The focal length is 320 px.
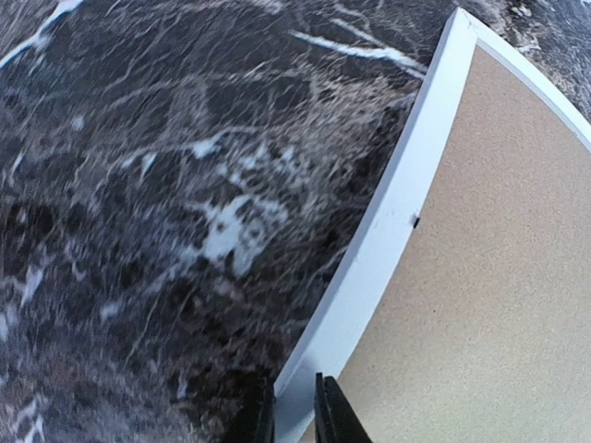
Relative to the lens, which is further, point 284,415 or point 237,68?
point 237,68

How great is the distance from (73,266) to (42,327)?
1.29 inches

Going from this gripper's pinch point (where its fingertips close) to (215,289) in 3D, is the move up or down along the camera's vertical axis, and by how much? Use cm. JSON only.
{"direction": "up", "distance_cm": 3.0}

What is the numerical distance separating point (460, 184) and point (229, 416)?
13.6 cm

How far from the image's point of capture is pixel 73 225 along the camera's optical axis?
10.8 cm

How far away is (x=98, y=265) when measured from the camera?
0.353 feet

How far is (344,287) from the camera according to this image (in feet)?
0.37

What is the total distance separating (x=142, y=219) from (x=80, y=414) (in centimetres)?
9.2

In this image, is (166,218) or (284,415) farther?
(166,218)

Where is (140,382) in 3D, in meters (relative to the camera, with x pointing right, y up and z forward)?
(-0.057, -0.063, 0.104)

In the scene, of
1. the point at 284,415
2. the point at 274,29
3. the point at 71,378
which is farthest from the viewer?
the point at 274,29

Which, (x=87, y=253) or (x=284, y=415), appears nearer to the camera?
(x=284, y=415)

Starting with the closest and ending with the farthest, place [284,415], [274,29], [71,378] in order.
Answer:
[284,415], [71,378], [274,29]

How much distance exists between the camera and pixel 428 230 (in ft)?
0.39

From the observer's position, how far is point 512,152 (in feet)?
0.42

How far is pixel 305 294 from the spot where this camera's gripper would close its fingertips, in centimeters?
3.6

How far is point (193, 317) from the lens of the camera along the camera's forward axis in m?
0.11

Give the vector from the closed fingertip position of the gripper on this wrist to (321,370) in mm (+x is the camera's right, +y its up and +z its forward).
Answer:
(10, -1, 16)

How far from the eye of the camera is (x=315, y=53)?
126mm

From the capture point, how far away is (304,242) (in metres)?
0.12

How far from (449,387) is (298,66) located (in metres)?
0.15

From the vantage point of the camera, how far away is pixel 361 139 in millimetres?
124

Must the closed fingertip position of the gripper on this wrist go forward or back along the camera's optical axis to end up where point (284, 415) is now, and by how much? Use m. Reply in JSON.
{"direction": "back", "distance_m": 0.024}

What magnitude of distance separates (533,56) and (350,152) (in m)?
0.16

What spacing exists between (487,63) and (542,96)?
4.8 cm

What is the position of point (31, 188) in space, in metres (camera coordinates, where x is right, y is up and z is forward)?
(-0.112, 0.015, 0.107)

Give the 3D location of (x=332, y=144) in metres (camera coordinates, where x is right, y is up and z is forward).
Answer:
(0.018, 0.031, 0.122)
